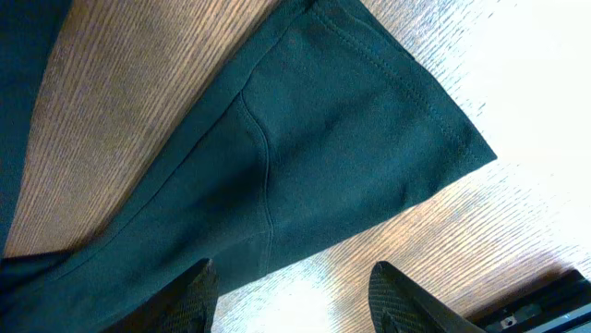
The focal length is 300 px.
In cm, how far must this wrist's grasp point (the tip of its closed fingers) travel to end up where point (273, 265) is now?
11.9

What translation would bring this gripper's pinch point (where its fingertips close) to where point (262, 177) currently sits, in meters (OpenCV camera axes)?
(-0.018, -0.028, 0.084)

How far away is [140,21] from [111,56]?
0.091 ft

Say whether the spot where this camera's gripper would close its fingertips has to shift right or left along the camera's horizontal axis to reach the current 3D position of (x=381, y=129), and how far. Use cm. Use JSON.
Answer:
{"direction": "right", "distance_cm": 4.7}

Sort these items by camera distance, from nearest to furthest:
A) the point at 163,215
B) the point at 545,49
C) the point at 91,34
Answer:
the point at 545,49
the point at 91,34
the point at 163,215

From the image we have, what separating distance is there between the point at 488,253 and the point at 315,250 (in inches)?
4.17

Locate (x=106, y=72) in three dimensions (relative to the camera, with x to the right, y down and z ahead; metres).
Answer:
(-0.104, -0.052, 0.166)

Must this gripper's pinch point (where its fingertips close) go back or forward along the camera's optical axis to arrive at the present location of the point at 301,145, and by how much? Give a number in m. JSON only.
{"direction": "forward", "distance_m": 0.072}

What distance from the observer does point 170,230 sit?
20.9 centimetres

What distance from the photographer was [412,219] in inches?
7.05

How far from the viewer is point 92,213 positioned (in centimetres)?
21.5

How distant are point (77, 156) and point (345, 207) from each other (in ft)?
0.580

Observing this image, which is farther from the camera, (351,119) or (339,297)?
(339,297)

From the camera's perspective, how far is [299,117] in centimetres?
16.1

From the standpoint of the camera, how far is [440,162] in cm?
15.6

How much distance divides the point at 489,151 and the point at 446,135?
0.94 inches

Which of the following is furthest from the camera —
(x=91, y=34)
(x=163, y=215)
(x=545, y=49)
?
(x=163, y=215)

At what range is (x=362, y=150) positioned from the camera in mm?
163

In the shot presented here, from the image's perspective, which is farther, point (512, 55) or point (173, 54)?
point (173, 54)

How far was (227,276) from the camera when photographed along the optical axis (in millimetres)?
218

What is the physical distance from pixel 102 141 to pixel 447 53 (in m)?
0.201

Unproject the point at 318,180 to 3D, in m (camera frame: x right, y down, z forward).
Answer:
(0.015, 0.009, 0.174)

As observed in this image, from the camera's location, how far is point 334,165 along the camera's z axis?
16.9 centimetres

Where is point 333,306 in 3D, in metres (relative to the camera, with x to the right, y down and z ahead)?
(0.030, 0.104, 0.221)

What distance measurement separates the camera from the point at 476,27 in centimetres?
13.2

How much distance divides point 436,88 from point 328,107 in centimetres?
5.3
